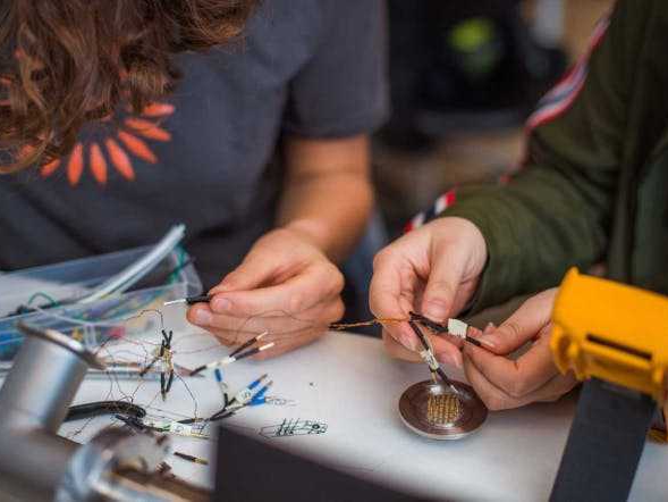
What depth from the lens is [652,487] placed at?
0.58 metres

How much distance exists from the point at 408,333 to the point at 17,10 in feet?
1.37

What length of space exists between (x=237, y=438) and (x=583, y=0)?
246 cm

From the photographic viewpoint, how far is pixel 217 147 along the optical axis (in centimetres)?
99

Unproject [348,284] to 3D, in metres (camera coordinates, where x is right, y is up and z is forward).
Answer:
(0.02, -0.05, 1.08)

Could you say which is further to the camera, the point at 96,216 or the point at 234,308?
the point at 96,216

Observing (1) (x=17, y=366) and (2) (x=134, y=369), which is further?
(2) (x=134, y=369)

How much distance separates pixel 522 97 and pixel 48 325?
1.64 metres

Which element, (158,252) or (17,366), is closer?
(17,366)

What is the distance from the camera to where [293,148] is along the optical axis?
3.70ft

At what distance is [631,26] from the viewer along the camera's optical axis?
33.2 inches

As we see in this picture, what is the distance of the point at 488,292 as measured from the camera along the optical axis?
0.76 m

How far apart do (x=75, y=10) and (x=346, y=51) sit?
462 mm

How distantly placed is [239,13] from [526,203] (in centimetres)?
36

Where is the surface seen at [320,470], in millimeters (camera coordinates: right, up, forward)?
(-8, -126, 454)

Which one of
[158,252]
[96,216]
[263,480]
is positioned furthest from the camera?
[96,216]

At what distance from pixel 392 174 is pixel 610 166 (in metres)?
1.69

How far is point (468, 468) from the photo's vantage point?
611 millimetres

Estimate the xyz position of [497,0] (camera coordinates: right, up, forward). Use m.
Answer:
(0.44, 0.68, 2.14)

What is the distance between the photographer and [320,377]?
72 cm

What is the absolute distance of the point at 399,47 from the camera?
213 centimetres

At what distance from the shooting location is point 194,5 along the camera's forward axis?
0.73m

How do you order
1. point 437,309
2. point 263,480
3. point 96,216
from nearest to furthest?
1. point 263,480
2. point 437,309
3. point 96,216
